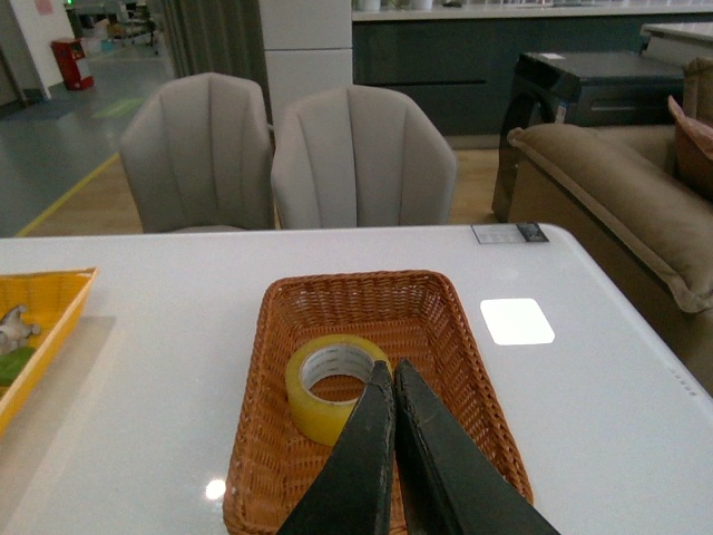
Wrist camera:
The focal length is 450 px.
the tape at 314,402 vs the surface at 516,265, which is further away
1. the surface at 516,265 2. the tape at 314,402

1.

